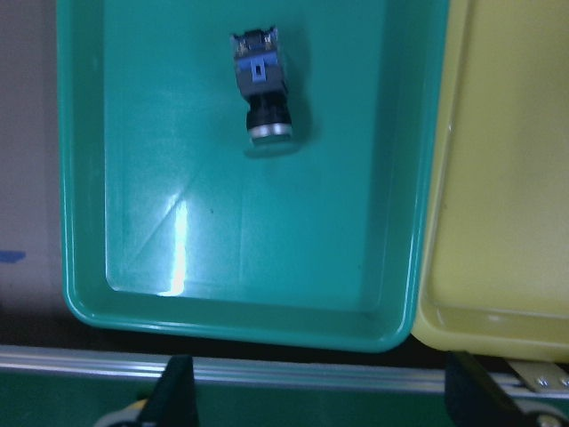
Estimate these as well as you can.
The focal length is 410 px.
Query: Out of the green button @ (261, 84) and the point at (186, 142), which is closer in?
Result: The green button @ (261, 84).
Query: Please tell me the depth of the point at (400, 345) as seen from the camera.
Result: Approximately 12.0 inches.
Query: If I'm looking through this camera, how far away is the point at (278, 25)?
Result: Approximately 11.0 inches.
Query: how far away is the point at (4, 350) from the camera in this shot
Result: Approximately 11.2 inches.
Query: the depth at the point at (345, 131)?
Result: Approximately 11.3 inches.
Query: I want to know how far the point at (406, 113) is from the camera.
Result: Approximately 10.7 inches.
